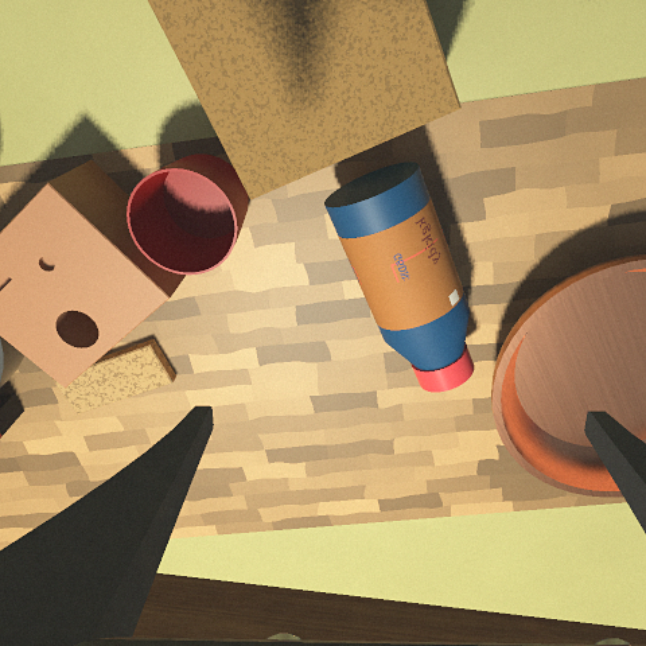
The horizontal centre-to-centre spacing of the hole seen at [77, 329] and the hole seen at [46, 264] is 3.4cm.
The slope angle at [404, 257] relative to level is 10°.
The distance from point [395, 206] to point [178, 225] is 11.6cm.
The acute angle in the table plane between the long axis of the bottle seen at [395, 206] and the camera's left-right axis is 66°.
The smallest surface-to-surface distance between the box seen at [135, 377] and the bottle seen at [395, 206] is 12.4cm.
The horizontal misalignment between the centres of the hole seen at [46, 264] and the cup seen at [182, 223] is 6.5cm.
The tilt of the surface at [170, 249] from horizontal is 86°.
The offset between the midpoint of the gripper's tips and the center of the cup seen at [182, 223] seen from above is 8.8cm.
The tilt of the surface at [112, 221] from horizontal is 90°.
